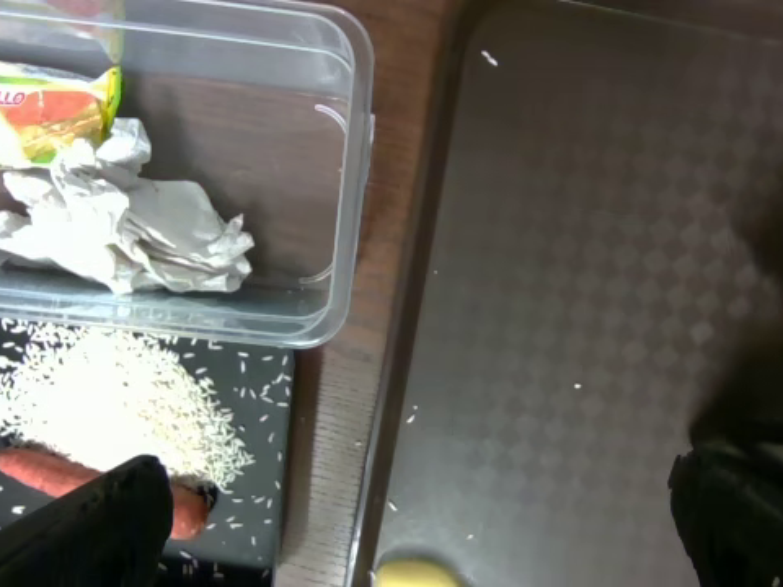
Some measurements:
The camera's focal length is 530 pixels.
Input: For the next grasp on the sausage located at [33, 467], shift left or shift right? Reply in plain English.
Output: To grasp the sausage located at [33, 467], the jaws have to slide left.
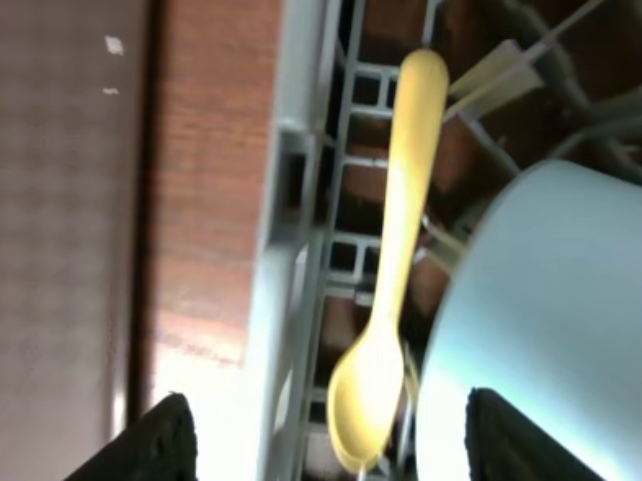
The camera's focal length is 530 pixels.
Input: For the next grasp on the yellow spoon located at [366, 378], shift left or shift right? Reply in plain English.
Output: To grasp the yellow spoon located at [366, 378], the jaws have to slide right.
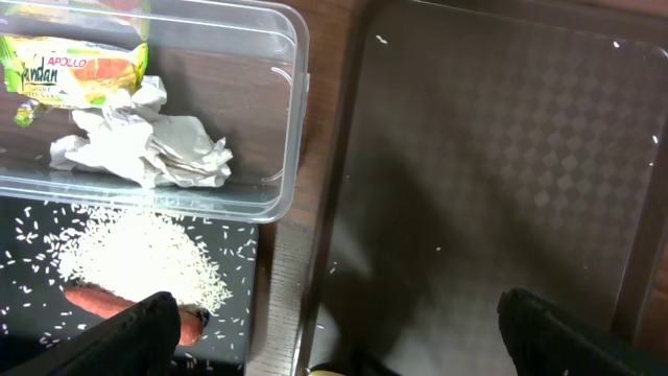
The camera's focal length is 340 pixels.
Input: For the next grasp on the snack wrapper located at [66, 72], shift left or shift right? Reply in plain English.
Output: To grasp the snack wrapper located at [66, 72], the jaws have to slide left.
